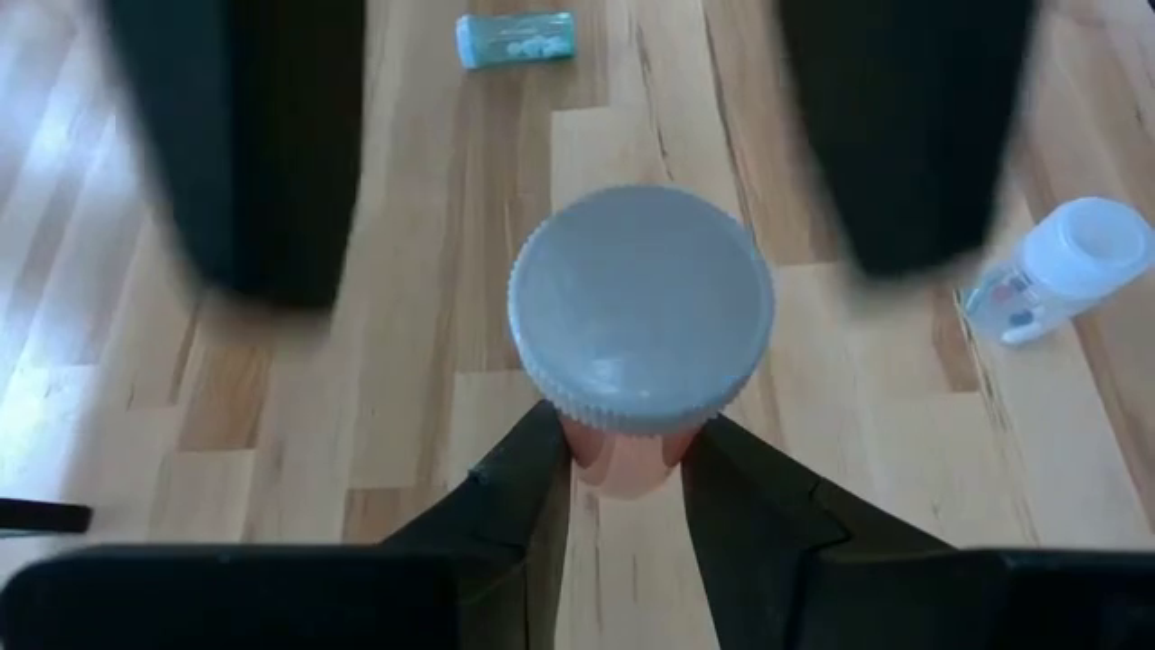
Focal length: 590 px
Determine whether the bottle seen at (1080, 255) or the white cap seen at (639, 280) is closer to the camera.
Of the bottle seen at (1080, 255) and the white cap seen at (639, 280), the camera is closer to the white cap.
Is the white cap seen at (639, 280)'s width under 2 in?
yes
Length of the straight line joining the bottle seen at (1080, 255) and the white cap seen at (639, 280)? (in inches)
Measured point to point, the bottle seen at (1080, 255) and the white cap seen at (639, 280) are 8.1 in apart.
